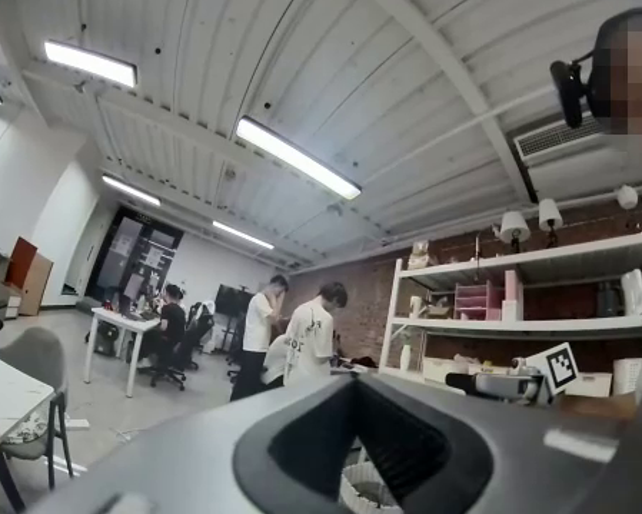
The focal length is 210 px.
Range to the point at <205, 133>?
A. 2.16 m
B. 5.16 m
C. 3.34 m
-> A
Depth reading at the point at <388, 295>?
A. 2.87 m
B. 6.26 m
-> A
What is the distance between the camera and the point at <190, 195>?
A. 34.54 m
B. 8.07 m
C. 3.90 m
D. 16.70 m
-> C
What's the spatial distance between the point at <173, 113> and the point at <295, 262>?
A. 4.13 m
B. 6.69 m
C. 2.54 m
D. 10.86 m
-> A
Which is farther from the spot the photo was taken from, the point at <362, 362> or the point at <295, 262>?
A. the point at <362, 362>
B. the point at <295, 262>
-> B
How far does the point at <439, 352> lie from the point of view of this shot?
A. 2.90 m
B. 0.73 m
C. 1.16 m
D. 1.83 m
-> D
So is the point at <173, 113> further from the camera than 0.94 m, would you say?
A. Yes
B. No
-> A
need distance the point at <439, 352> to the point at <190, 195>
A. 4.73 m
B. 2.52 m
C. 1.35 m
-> A
